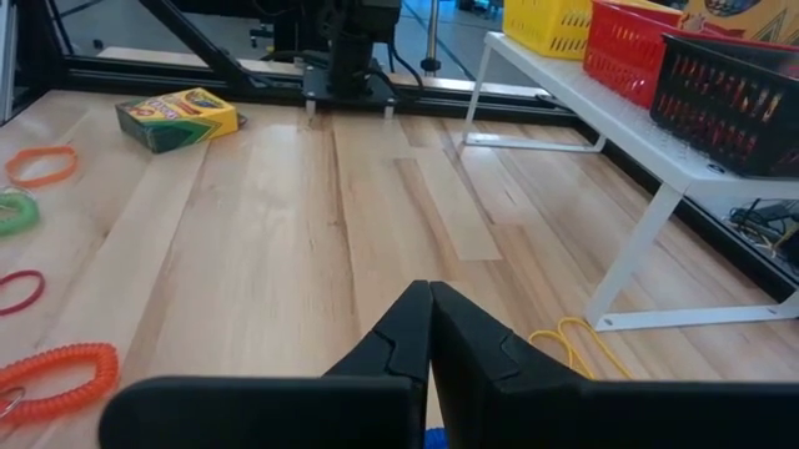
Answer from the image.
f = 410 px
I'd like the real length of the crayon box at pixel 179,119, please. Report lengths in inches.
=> Around 4.5 inches, longest side.
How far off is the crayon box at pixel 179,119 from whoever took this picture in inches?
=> 16.3 inches from the camera.
